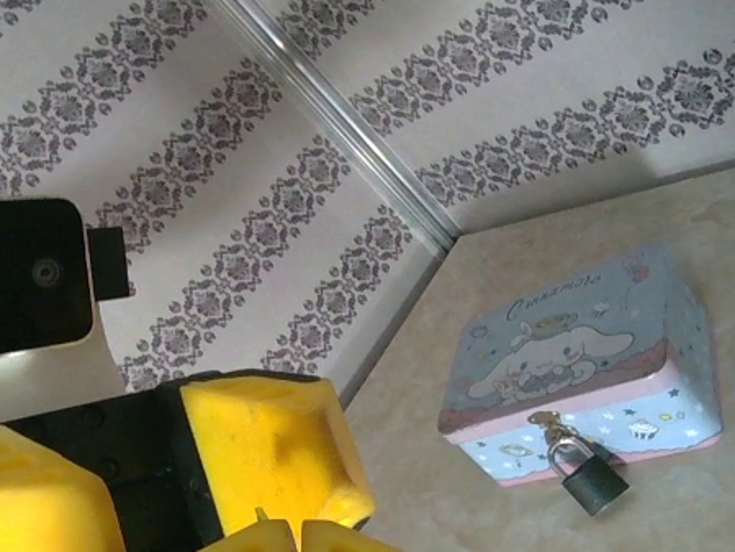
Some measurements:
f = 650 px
If the photo were flipped vertically, which side would the padlock be on, right or left?
A) right B) left
A) right
In a left-to-right scan of the image, is the padlock met after or before the midpoint?
A) after B) before
A) after
